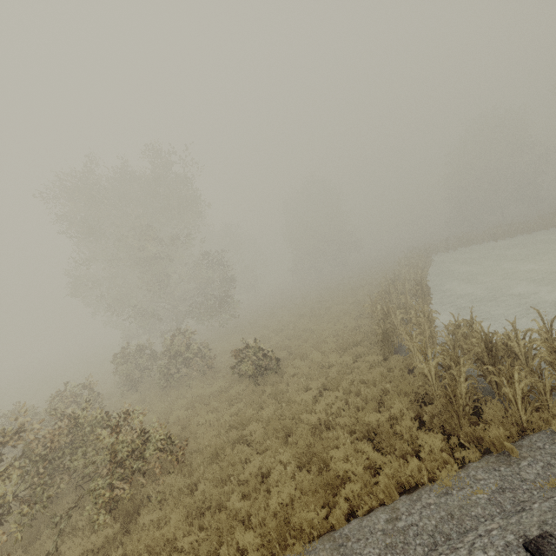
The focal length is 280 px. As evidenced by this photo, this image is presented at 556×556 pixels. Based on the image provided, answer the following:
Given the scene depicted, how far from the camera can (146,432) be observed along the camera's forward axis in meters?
7.83

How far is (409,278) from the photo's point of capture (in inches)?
792

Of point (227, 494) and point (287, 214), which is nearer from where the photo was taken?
point (227, 494)

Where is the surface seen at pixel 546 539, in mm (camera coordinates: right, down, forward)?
(3489, 3388, 3607)

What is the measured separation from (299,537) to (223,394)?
697 centimetres

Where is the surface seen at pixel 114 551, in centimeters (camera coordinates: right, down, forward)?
(-361, 603, 613)

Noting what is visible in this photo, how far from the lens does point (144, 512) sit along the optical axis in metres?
6.61

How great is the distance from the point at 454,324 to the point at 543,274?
44.3 feet

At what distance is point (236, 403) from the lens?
1144cm

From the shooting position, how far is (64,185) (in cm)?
2202

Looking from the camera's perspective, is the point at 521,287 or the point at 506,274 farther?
the point at 506,274

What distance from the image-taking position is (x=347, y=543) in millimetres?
4496

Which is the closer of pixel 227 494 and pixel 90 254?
pixel 227 494

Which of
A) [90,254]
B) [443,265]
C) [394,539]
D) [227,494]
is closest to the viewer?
[394,539]

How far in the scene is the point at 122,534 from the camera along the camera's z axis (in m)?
6.62

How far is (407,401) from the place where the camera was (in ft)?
24.6

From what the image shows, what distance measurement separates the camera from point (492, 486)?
4.69 m

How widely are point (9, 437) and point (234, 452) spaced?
18.0ft

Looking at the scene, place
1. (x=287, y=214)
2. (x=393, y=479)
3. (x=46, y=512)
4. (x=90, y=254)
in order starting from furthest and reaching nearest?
(x=287, y=214), (x=90, y=254), (x=46, y=512), (x=393, y=479)
